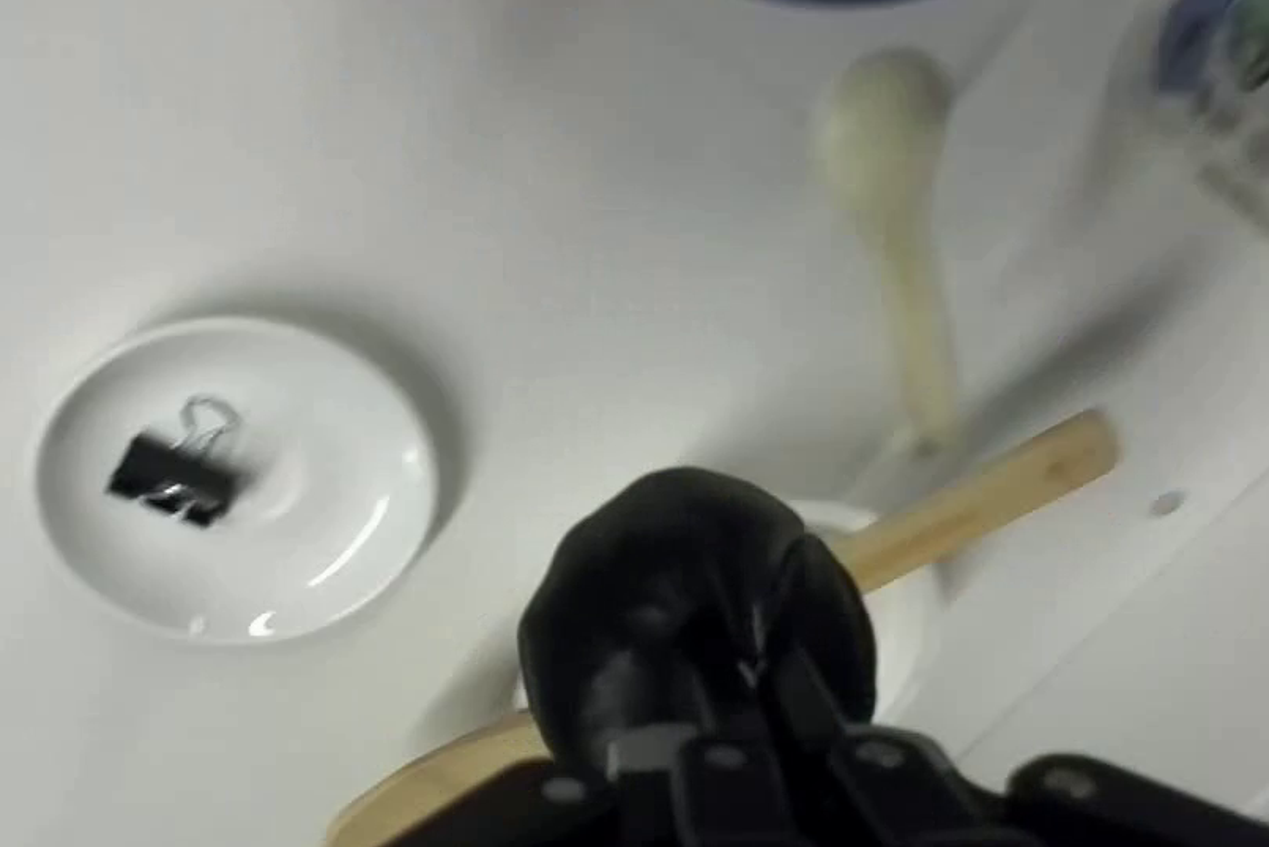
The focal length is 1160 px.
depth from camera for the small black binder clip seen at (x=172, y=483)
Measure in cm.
The camera is 36.4 centimetres from the small black binder clip seen at (x=172, y=483).
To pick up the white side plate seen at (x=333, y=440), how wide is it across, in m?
roughly 0.126 metres
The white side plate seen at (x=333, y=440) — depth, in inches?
The white side plate seen at (x=333, y=440) sits about 14.7 inches away.
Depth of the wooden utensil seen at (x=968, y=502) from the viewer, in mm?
Around 395 millimetres.
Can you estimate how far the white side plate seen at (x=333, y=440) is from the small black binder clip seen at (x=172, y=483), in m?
Estimated: 0.052 metres.
